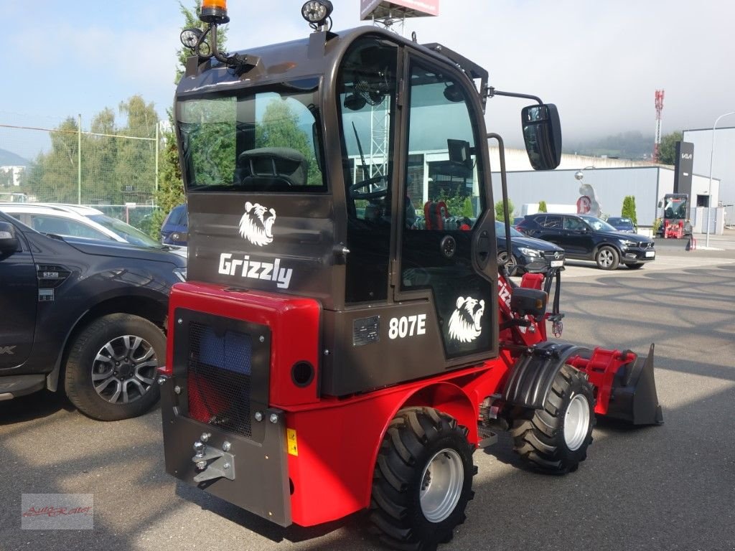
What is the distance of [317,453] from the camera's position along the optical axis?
3.24m

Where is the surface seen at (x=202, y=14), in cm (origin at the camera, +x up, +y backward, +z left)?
(125, -338, 79)

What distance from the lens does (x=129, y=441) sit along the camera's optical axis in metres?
5.32

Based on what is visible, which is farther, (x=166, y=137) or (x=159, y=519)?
(x=166, y=137)

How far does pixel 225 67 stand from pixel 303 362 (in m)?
1.69

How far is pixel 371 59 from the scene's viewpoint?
3.35 meters

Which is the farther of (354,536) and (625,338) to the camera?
(625,338)

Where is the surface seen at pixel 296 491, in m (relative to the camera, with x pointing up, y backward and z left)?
(-0.99, -3.22, 0.32)

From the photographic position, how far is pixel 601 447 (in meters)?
5.39

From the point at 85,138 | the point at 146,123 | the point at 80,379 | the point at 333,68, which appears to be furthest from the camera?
the point at 146,123

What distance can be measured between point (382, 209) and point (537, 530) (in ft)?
6.65

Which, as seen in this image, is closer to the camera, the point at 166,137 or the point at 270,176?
the point at 270,176

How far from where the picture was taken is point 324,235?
329cm

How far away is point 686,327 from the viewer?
36.2 feet

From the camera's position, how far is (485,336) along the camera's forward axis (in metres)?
4.18

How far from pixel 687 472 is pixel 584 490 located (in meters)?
0.89

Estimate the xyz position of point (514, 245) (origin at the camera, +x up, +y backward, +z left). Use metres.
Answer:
(0.80, -18.88, -3.93)

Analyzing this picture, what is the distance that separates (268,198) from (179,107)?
0.93 metres

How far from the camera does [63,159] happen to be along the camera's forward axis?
16.9m

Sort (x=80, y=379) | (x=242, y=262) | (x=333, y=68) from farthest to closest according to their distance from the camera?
(x=80, y=379) → (x=242, y=262) → (x=333, y=68)

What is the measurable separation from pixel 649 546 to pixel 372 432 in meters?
1.68

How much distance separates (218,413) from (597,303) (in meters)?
11.4

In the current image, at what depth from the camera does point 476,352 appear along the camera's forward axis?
4125 mm
